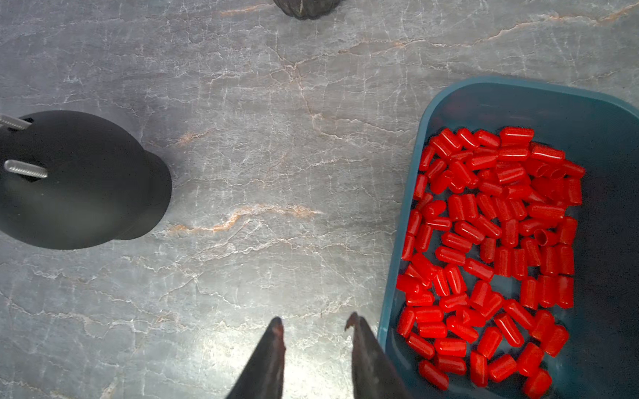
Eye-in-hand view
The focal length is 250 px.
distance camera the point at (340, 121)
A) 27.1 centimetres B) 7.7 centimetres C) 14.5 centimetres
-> A)
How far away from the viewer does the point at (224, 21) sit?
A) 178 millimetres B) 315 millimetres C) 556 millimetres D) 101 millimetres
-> B)
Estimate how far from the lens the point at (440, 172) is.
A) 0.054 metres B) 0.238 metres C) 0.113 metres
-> B)
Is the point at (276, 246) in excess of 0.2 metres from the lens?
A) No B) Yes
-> B)
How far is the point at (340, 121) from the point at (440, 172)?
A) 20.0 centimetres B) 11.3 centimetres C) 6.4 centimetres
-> B)
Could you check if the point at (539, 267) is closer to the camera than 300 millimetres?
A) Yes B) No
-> A)
